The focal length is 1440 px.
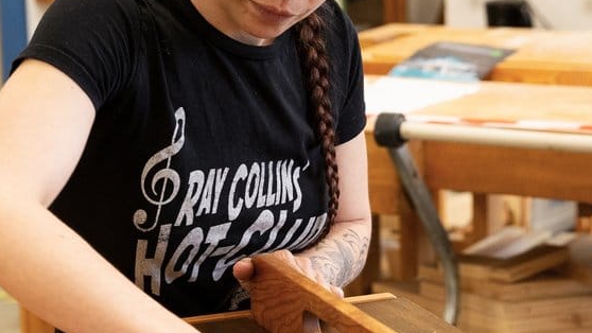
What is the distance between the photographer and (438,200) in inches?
166

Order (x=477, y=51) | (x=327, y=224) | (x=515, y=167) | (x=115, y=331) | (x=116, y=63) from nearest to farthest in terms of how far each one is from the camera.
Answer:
(x=115, y=331) → (x=116, y=63) → (x=327, y=224) → (x=515, y=167) → (x=477, y=51)

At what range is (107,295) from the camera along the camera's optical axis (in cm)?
125

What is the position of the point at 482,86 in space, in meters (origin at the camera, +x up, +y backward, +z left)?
(0.19, -3.58, -0.45)

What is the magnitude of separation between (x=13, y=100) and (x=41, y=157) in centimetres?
7

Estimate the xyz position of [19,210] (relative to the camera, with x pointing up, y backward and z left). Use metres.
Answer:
(-0.04, -1.28, 0.25)

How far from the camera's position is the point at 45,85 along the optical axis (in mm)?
1393

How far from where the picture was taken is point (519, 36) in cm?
423

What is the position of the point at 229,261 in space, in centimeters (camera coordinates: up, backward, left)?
(-11, -170, 8)

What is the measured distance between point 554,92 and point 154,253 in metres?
1.98

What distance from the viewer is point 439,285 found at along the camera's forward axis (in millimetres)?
3662

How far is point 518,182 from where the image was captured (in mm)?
3312

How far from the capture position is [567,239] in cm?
398

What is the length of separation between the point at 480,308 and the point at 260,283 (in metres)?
2.11

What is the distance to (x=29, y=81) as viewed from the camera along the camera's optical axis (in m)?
1.39

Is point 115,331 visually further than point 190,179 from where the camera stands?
No

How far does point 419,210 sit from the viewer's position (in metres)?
3.33

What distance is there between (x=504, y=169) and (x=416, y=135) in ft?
1.05

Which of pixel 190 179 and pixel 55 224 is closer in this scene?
pixel 55 224

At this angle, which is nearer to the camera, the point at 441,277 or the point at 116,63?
the point at 116,63

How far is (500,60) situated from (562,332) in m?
0.74

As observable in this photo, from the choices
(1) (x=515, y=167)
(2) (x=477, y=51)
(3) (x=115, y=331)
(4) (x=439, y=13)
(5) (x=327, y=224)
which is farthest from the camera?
(4) (x=439, y=13)

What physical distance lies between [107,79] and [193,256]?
273 mm
